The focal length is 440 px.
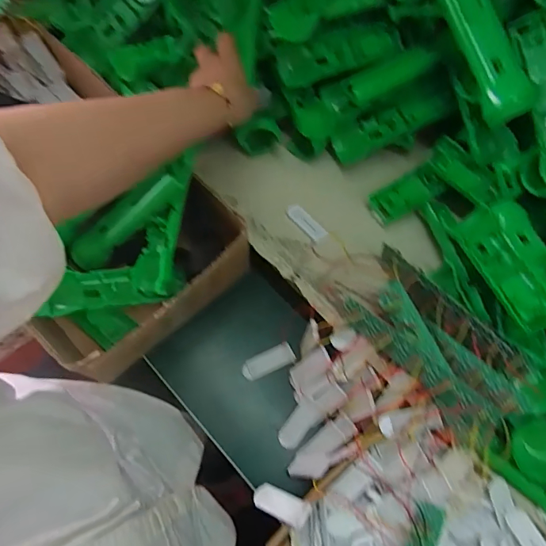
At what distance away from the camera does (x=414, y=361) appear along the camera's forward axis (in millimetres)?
394

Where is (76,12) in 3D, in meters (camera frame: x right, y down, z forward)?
(-0.223, -0.294, 0.546)

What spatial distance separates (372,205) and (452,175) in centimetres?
9.3

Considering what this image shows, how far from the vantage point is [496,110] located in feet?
1.39

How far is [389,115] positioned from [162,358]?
1.267 ft

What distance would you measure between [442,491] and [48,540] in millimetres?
302

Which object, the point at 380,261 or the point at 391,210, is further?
the point at 391,210

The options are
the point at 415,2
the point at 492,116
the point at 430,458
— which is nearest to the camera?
the point at 430,458

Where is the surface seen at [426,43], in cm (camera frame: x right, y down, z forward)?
(17.3, -25.4, 51.6)

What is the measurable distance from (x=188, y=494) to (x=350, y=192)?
0.40 m

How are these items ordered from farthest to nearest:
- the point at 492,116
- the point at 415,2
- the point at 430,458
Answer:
the point at 415,2, the point at 492,116, the point at 430,458

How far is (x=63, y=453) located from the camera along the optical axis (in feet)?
0.84

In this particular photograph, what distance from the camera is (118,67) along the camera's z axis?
54.0 cm

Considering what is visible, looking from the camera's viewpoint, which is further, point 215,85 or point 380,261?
point 380,261

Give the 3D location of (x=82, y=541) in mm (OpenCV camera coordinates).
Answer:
(-99, 140, 220)

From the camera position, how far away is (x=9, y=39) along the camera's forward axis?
20.43 inches

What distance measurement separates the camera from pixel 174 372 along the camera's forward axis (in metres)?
0.48

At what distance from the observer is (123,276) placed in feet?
1.52

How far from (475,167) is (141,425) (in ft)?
1.55

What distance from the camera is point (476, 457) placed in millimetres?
374

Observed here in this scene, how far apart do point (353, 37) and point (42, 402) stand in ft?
1.58

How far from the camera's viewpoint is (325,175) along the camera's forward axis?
571mm

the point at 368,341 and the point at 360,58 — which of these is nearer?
the point at 368,341
